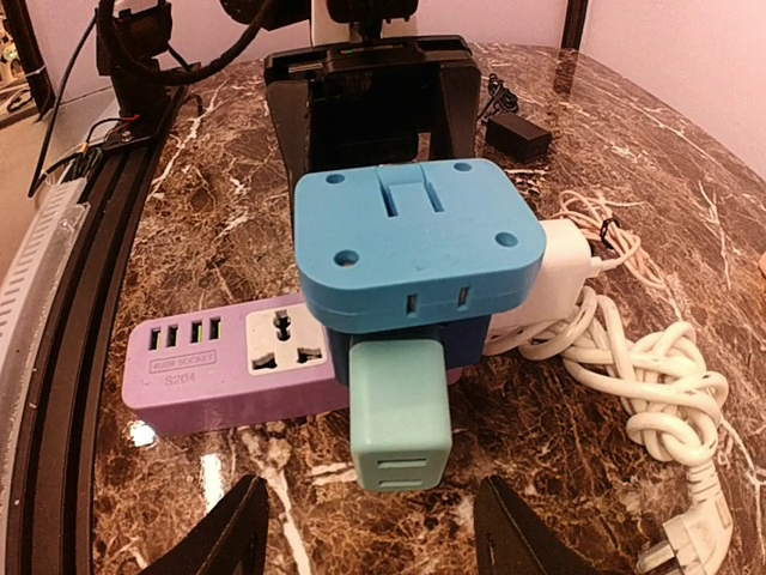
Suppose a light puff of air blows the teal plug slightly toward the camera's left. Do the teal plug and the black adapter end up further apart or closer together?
further apart
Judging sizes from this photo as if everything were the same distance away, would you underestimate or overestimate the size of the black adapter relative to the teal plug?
underestimate
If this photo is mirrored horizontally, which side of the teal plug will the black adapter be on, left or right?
left
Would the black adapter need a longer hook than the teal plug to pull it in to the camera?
yes
